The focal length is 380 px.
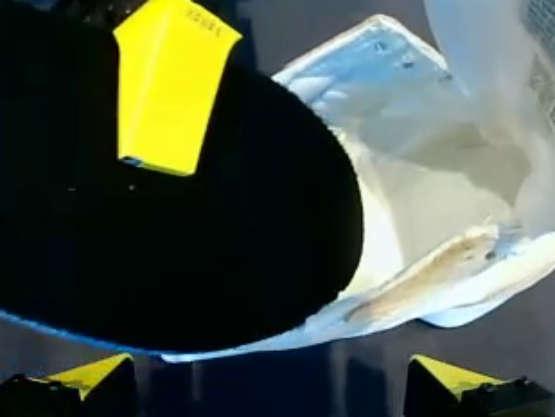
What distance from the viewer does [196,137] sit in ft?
0.274

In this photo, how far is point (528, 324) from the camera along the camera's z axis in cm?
19.4

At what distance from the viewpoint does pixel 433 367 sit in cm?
9.1

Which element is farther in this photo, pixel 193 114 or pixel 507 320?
pixel 507 320

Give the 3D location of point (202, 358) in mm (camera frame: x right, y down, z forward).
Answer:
(-40, 79, 187)

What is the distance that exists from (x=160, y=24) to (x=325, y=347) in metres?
0.173

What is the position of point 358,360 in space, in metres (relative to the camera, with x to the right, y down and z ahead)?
(0.044, 0.082, 0.190)

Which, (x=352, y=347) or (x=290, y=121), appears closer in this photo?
(x=290, y=121)

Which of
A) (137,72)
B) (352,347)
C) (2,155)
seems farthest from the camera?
(352,347)

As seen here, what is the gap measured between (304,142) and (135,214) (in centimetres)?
5.2

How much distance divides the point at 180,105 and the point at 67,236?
1.47 inches

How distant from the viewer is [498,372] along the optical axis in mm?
186

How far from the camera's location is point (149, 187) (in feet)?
0.251

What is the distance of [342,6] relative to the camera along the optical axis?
0.258 meters

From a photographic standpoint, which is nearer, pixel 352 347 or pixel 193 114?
pixel 193 114

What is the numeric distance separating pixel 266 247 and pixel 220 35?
5.4 centimetres

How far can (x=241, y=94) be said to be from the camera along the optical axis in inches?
3.68

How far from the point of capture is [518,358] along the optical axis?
189 mm

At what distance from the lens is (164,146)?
7.8 centimetres

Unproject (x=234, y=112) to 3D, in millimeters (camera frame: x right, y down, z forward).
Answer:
(-11, -24, 92)

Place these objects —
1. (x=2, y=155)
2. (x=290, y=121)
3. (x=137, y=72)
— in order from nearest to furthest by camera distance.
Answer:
(x=2, y=155) → (x=137, y=72) → (x=290, y=121)

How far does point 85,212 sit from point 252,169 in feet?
0.141

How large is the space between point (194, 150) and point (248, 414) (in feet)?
0.513
